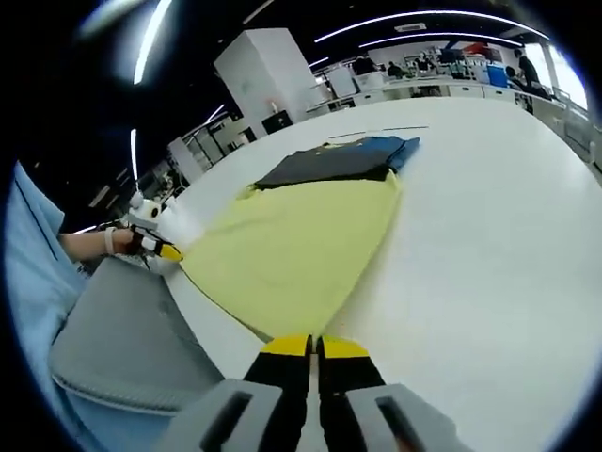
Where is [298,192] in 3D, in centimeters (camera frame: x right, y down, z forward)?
(-2.2, -8.3, 32.7)

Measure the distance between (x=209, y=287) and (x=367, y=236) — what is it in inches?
8.31

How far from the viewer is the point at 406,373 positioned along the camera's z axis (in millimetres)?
94

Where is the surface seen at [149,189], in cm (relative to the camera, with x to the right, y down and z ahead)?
(-452.3, -145.1, 401.5)

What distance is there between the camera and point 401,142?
0.307m

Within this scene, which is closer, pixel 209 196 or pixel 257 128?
pixel 209 196

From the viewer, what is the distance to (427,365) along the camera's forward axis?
91 millimetres

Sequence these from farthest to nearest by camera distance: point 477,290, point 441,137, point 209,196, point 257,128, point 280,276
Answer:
1. point 257,128
2. point 209,196
3. point 441,137
4. point 280,276
5. point 477,290

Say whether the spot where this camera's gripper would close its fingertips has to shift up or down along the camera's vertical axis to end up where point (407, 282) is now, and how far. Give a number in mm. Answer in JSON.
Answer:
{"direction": "up", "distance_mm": 24}

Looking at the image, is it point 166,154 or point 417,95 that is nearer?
point 417,95

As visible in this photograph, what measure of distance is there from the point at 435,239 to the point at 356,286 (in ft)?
0.275

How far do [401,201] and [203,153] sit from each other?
6.183m

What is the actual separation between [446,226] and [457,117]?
1.532ft

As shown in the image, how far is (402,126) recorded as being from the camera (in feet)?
1.329

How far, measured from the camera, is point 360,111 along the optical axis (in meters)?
0.765

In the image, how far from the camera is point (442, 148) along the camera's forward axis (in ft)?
0.860

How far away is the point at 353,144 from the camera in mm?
399

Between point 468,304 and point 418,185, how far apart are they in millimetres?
164

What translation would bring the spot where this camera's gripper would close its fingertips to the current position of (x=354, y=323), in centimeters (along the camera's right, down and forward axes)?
(2.0, 0.5, 0.8)

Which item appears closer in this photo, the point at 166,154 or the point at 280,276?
the point at 280,276

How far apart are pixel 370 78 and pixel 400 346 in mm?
2571

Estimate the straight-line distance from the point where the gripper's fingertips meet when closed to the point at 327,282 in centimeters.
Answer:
4.3

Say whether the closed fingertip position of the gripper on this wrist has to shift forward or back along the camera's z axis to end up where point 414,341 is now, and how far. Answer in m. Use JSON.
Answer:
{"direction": "back", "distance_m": 0.021}

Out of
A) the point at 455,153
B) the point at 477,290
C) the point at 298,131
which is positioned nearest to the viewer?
the point at 477,290

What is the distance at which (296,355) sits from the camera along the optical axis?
0.083 meters

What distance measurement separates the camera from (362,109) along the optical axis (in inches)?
31.25

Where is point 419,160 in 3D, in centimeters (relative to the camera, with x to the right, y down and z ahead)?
(17.0, -12.8, 26.0)
